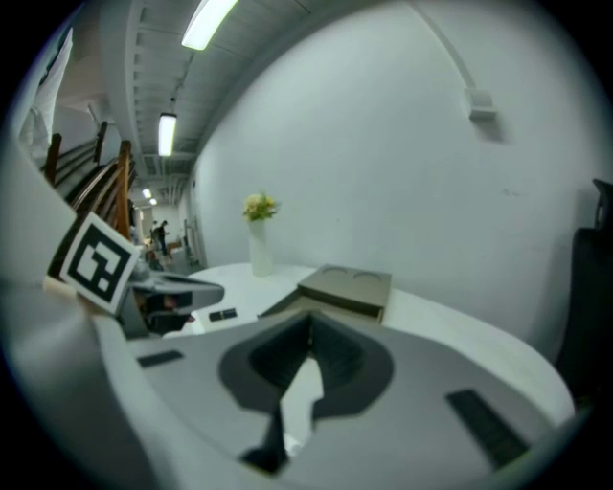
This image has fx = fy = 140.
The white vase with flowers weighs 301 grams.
please estimate depth for the point located at 223,315
In meters, please. Roughly is fine.
0.31 m, roughly.
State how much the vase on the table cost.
Can't tell from the photo.
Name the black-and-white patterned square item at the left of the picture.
A fiducial marker.
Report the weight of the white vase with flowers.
The white vase with flowers weighs 301 grams.
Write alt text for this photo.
A fisheye view from a gripper shows a white table with a vase of flowers beside a plain pale wall.
